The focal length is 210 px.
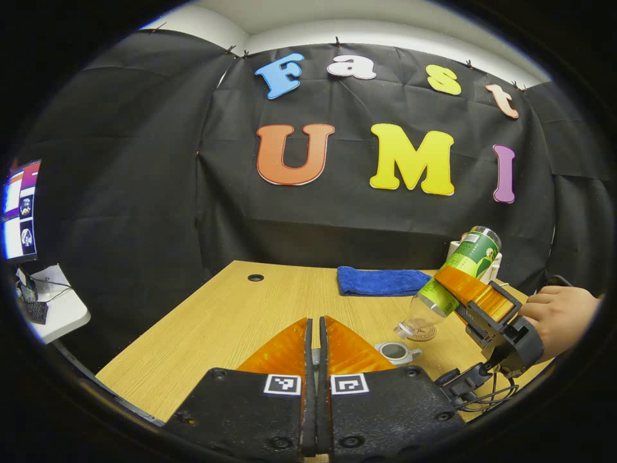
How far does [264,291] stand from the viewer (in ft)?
1.789

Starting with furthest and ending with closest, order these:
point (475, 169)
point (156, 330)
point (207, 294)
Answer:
point (475, 169) → point (207, 294) → point (156, 330)

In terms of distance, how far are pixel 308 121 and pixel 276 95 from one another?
0.252m

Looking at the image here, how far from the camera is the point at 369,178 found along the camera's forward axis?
709 millimetres

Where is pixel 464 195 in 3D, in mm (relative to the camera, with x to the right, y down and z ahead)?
(611, -164, 628)

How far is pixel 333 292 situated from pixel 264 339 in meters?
0.277

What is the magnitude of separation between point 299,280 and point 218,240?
422 mm

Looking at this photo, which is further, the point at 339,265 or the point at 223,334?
the point at 339,265

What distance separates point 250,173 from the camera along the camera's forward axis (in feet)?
2.536

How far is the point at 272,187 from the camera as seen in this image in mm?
768

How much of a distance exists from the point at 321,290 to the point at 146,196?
0.707 meters

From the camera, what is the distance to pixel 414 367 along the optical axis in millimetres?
62

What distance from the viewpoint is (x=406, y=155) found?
0.666 m

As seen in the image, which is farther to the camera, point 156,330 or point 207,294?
point 207,294

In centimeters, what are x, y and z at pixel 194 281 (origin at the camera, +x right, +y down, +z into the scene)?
(-50.3, 24.5, 78.1)

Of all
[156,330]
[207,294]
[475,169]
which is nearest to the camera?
[156,330]

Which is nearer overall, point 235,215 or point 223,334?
point 223,334

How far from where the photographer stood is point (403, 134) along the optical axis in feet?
2.155

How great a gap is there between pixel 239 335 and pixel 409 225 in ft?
2.181

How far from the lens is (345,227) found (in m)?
0.731

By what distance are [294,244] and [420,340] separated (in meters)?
0.571

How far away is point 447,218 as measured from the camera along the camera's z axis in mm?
657

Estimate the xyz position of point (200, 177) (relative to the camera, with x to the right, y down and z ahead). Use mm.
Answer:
(-461, -262, 768)
